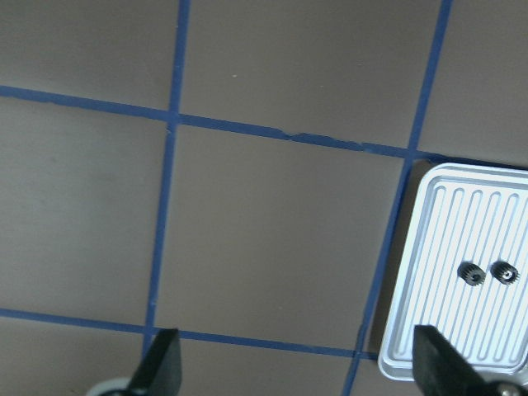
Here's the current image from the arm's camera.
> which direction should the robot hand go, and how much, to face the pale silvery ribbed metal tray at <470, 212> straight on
0.204 m to the right, then 0.015 m up
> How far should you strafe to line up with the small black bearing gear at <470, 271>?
0.208 m to the right
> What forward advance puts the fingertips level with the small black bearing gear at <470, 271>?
0.249 m
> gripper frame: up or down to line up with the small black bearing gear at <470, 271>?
down
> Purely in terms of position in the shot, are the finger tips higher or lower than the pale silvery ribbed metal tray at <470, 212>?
lower
